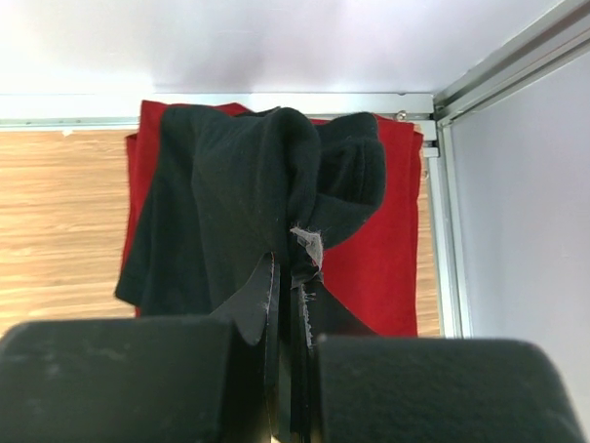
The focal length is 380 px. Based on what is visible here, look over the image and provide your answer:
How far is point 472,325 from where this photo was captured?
409mm

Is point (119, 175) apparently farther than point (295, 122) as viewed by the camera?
Yes

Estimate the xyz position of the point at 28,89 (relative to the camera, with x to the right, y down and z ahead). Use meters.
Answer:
(-0.226, -0.112, 0.319)

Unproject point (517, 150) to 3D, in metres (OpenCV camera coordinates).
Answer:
(0.200, -0.064, 0.340)

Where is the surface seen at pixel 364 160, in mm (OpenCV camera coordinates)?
(24, -21, 132)

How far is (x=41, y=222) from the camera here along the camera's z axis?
31.9 centimetres

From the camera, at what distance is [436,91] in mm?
410

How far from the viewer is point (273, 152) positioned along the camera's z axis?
129 millimetres

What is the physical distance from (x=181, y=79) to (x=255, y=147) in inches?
9.11

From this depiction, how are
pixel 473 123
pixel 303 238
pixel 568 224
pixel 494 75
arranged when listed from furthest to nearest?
pixel 473 123 > pixel 494 75 > pixel 568 224 > pixel 303 238

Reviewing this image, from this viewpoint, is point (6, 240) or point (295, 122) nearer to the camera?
point (295, 122)

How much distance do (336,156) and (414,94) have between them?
1.044 feet

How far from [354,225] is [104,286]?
10.62 inches

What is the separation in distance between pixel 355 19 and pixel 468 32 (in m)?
0.099

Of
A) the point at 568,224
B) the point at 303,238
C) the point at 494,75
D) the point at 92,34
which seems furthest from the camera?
the point at 494,75

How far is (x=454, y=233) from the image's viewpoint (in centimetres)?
43.4

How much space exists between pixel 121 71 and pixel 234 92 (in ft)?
0.339

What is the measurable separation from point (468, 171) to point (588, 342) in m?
0.197

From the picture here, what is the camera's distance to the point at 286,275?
121 millimetres

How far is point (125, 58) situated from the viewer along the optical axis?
0.285 m

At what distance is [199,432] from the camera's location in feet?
0.122

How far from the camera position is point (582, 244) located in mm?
285

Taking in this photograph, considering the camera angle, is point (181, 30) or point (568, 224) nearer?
point (181, 30)
